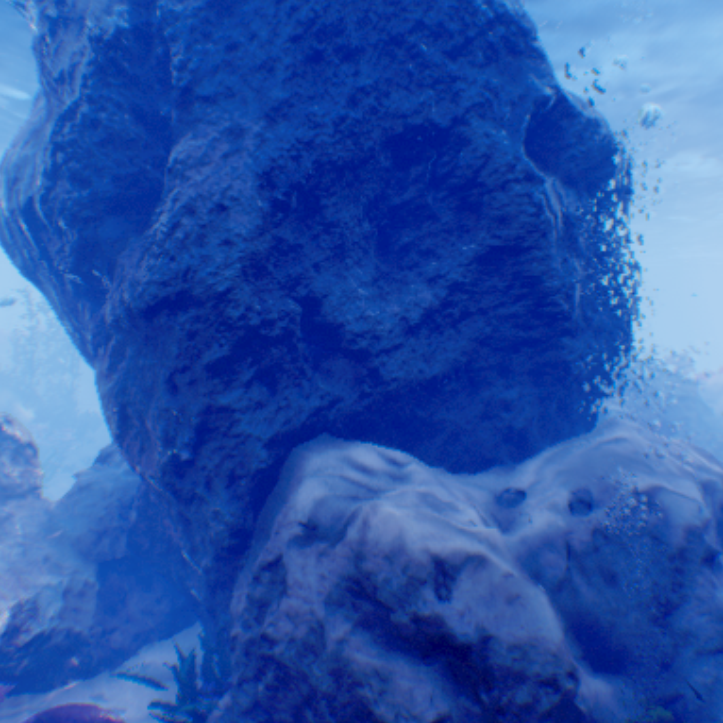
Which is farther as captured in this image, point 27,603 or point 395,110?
point 27,603

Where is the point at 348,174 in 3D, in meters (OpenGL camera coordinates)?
(-0.17, 2.40, -7.41)

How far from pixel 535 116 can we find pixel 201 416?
5.63 m

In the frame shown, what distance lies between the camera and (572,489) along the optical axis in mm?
7130

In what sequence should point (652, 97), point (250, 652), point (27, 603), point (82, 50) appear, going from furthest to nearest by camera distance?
1. point (652, 97)
2. point (27, 603)
3. point (82, 50)
4. point (250, 652)

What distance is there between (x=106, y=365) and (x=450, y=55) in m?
5.96

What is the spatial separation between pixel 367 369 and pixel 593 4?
12.2 m

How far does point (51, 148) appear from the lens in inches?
311

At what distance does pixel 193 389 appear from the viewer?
727 centimetres

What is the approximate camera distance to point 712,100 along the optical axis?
783 inches

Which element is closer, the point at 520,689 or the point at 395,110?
the point at 520,689

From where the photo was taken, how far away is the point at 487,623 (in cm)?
514

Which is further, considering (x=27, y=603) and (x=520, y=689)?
(x=27, y=603)

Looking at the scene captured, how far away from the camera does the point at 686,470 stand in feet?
24.6

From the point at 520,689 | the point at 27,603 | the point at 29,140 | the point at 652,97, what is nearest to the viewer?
the point at 520,689

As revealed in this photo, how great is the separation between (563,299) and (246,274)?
403 centimetres

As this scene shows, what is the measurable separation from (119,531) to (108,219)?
497cm

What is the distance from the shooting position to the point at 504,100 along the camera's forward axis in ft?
23.7

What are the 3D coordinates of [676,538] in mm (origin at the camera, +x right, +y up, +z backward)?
(3325, -1814, -6630)

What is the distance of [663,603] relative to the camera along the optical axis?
6.56 metres

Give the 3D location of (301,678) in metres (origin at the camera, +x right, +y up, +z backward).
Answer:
(-0.53, -2.78, -5.91)

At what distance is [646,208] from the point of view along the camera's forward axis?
38.7 meters

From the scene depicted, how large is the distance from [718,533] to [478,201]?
501 centimetres
